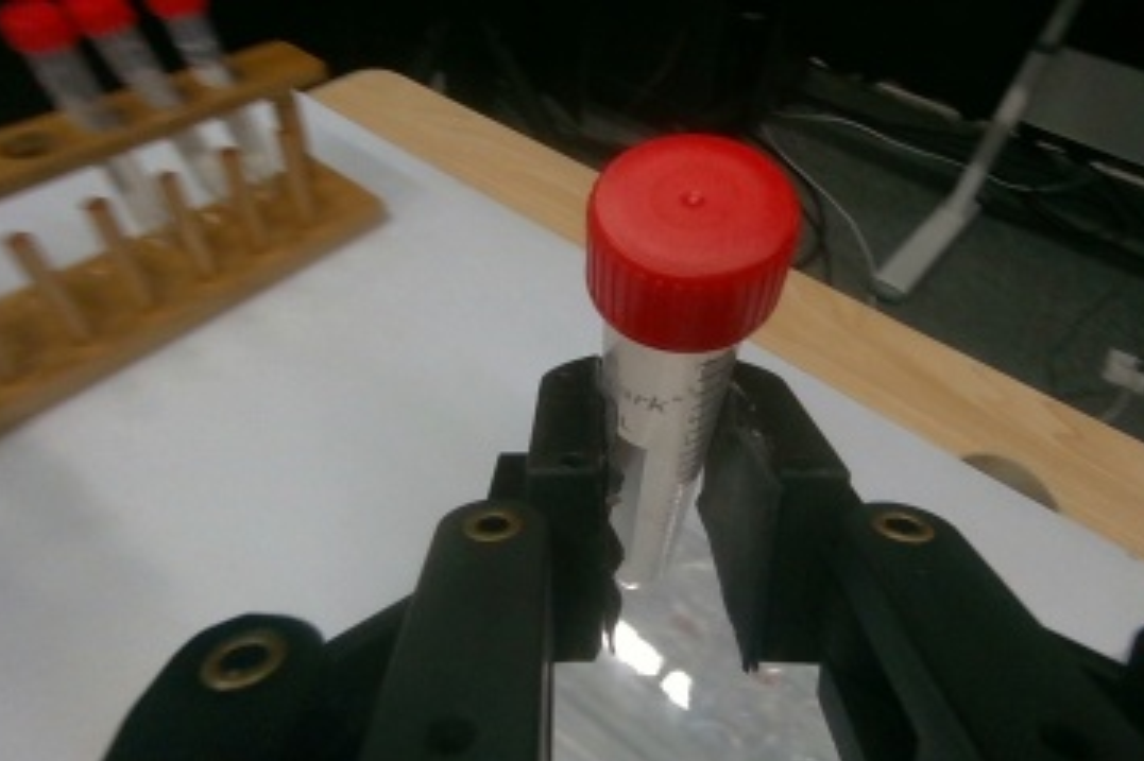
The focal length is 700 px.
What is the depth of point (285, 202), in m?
0.383
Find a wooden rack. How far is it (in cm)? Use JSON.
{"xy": [20, 348], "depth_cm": 30.3}
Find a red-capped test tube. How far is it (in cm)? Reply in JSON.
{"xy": [199, 49], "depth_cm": 31.6}
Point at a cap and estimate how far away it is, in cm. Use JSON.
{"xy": [696, 208], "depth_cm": 5.4}
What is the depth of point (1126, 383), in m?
1.224
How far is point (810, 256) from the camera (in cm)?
143.7
